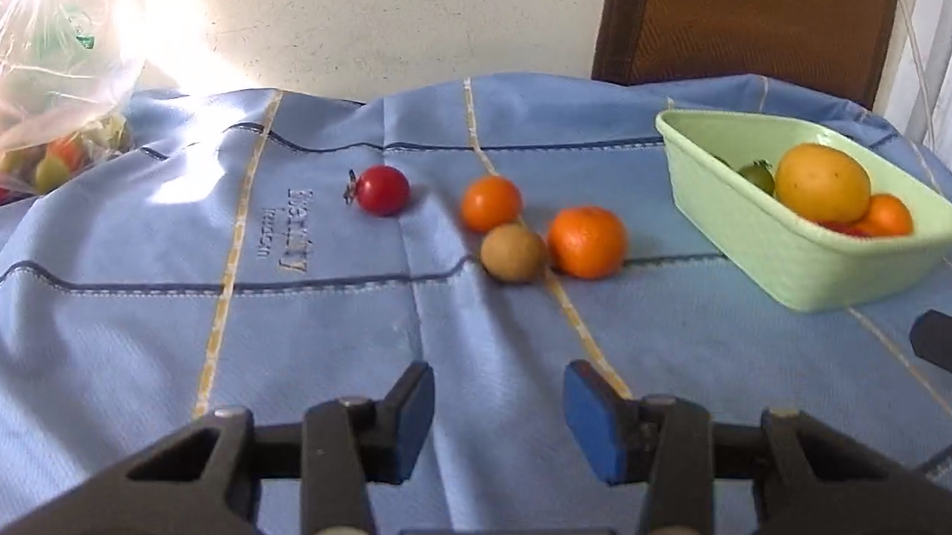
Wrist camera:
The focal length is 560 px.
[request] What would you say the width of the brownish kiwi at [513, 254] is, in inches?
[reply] Roughly 1.2 in
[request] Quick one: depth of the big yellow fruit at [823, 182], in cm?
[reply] Roughly 28.7 cm
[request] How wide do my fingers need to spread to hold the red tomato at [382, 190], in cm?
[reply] Roughly 2.9 cm
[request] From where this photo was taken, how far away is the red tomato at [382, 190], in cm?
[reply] Roughly 28.6 cm
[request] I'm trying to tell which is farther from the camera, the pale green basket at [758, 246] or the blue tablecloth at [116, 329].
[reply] The pale green basket
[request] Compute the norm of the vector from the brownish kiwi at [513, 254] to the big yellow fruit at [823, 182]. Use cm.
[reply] Roughly 18.9 cm
